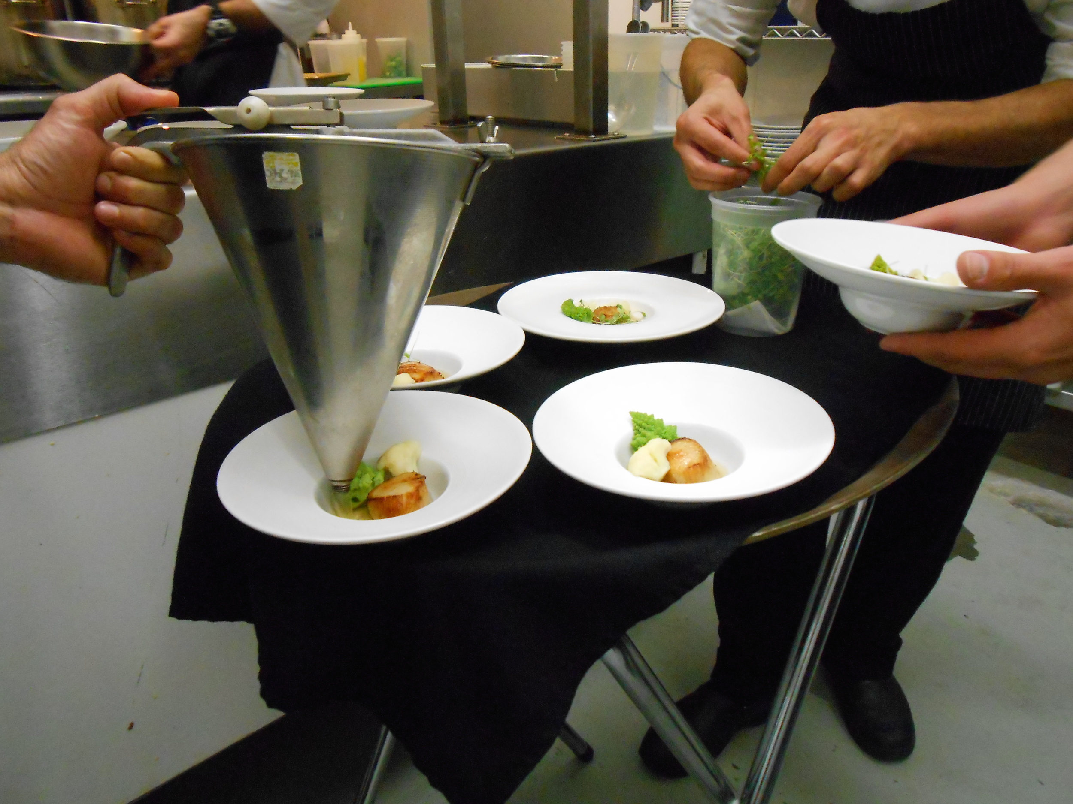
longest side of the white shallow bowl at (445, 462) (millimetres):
274
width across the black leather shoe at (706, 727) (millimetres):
99
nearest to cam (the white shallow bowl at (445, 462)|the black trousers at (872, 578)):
white shallow bowl
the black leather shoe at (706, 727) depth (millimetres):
1218
